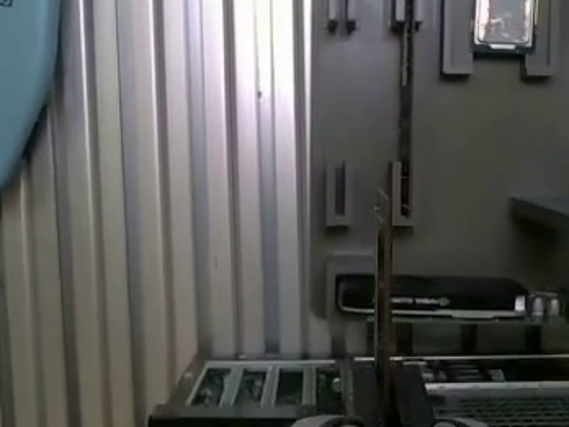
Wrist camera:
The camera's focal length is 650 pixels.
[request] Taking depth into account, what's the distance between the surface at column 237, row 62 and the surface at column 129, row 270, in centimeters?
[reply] 13.6 centimeters
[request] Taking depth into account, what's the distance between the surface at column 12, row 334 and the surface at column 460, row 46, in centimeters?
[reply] 30.8 centimeters
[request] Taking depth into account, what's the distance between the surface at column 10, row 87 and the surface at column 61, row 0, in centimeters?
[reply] 6.3 centimeters
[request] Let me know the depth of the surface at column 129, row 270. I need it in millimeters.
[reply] 387 millimeters
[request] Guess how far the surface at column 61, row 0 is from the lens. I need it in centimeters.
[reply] 37.4 centimeters
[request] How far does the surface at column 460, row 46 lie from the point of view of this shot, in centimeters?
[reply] 35.1 centimeters
